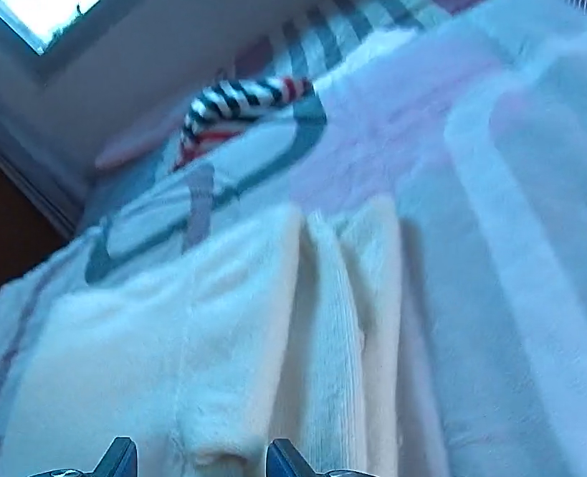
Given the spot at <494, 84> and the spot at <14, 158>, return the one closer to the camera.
spot at <494, 84>

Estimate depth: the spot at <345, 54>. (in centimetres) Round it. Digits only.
126

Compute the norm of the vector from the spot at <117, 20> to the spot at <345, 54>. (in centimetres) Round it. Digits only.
101

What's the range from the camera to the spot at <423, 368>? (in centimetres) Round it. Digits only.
19

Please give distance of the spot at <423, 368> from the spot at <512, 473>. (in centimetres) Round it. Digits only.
6

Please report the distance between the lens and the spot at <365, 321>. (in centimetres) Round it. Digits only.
22

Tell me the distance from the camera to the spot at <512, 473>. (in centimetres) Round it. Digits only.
14

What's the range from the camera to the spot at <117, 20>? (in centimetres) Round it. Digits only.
181

